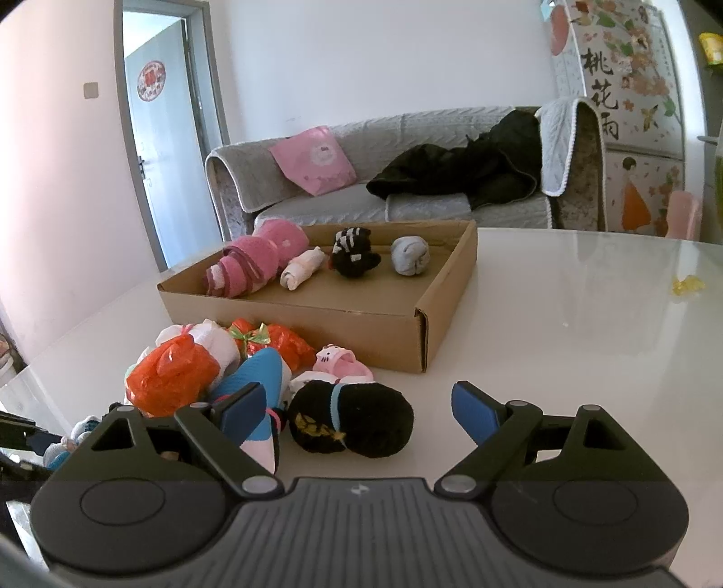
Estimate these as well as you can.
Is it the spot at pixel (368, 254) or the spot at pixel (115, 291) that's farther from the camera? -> the spot at pixel (115, 291)
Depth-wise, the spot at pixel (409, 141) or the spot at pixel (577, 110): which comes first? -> the spot at pixel (577, 110)
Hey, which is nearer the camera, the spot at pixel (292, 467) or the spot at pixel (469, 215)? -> the spot at pixel (292, 467)
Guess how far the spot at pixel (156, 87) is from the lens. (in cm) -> 169.8 cm
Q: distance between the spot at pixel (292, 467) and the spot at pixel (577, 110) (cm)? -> 115.1 cm
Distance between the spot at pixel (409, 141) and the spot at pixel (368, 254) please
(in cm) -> 141.7 cm
